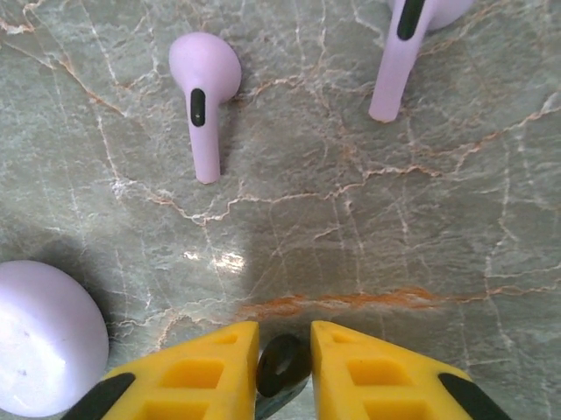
(1) Guess how far the small black earbud located at (x=281, y=368) is from the lens. Answer in millimeters.
Solution: 87 millimeters.
(2) How far away does the table located at (x=394, y=227) sit from the point where this was shot? Answer in millimeters.
Solution: 79 millimeters.
(3) closest to cam between the spot at (x=466, y=70) and the spot at (x=116, y=266)?
Solution: The spot at (x=466, y=70).
(4) Find the distance between the spot at (x=414, y=50) and the camera. Answer in millimeters.
Solution: 60 millimeters.
(5) Which of the spot at (x=448, y=166) and the spot at (x=45, y=374) is at the front, depth-wise?
Solution: The spot at (x=448, y=166).
(6) distance the table located at (x=394, y=227) and the small black earbud located at (x=281, y=368)
Answer in millimeters.
Solution: 46 millimeters.
(7) Does the spot at (x=376, y=162) fall at a range of less than 50 millimeters from the camera?
Solution: No.
(8) What's the depth of the spot at (x=353, y=71) in this frame? Answer in millimeters.
Solution: 73 millimeters.
